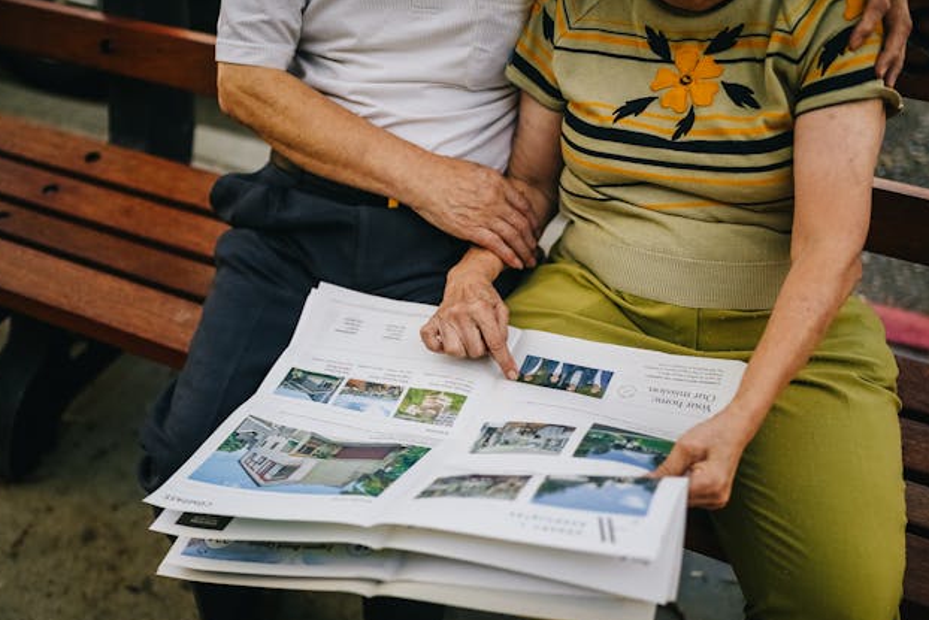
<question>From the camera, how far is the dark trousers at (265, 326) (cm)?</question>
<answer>146.8 cm</answer>
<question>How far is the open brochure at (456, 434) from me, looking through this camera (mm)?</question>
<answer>1277 mm</answer>
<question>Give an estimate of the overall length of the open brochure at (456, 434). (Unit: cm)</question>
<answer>52.4 cm</answer>
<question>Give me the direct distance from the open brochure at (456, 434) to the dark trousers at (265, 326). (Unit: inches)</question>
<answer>12.6 in</answer>
